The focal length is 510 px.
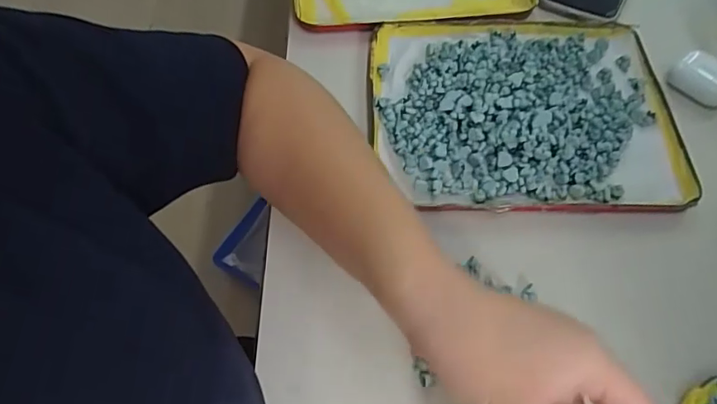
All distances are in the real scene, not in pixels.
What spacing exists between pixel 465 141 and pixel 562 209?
0.090 meters

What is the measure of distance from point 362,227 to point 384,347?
0.343 ft

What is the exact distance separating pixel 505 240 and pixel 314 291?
14.5 centimetres

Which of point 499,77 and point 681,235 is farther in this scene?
point 499,77

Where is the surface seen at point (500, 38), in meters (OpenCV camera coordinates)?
(0.135, -0.155, 0.479)

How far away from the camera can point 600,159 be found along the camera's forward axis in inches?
15.97

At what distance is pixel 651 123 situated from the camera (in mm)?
433

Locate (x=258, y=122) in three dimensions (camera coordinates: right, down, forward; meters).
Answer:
(-0.062, -0.050, 0.317)

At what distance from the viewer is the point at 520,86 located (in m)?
0.438

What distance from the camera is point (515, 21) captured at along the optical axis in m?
0.494

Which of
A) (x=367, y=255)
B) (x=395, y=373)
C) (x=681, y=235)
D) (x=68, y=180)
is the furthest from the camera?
(x=681, y=235)

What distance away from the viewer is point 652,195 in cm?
39.5

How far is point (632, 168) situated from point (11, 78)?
411 mm

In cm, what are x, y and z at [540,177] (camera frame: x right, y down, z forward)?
(14.1, -2.0, 39.8)

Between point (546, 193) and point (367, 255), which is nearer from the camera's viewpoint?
point (367, 255)

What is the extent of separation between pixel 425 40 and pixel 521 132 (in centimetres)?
14.3

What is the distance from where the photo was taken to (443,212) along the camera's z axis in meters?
0.386

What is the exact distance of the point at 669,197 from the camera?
395 mm

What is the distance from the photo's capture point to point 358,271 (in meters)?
0.295

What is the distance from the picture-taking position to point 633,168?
0.407 meters

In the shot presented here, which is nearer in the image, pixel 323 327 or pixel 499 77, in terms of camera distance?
pixel 323 327

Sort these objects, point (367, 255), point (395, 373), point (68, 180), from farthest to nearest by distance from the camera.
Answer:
1. point (395, 373)
2. point (367, 255)
3. point (68, 180)

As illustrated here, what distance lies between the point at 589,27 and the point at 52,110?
1.521 feet
